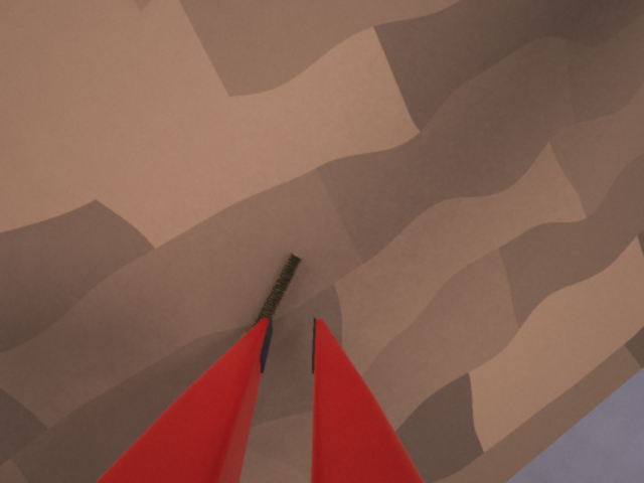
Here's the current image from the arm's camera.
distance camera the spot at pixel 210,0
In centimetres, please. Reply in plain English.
The estimated depth of the spot at pixel 210,0 from the camera is 13.9 cm.
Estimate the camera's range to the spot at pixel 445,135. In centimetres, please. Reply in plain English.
From the viewpoint of this photo, the spot at pixel 445,135 is 17.4 cm away.
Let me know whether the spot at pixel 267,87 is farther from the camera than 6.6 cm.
Yes
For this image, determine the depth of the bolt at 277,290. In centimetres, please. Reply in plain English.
The z-distance from the camera to the bolt at 277,290 is 15.2 cm.
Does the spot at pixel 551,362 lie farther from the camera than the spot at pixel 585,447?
No
